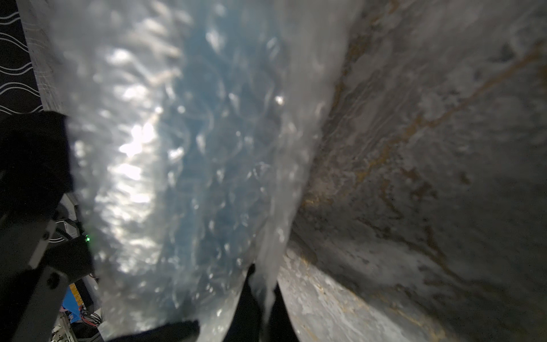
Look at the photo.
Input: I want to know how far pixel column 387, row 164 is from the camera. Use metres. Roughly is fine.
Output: 0.07 metres
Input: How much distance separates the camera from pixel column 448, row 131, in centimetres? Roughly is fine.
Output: 6 centimetres
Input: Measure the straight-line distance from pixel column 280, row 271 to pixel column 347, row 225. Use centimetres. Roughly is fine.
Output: 5 centimetres
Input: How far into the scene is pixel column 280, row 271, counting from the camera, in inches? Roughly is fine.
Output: 5 inches
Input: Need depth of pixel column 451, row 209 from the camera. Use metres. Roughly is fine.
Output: 0.06 metres
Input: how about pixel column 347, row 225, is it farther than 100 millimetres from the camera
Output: No
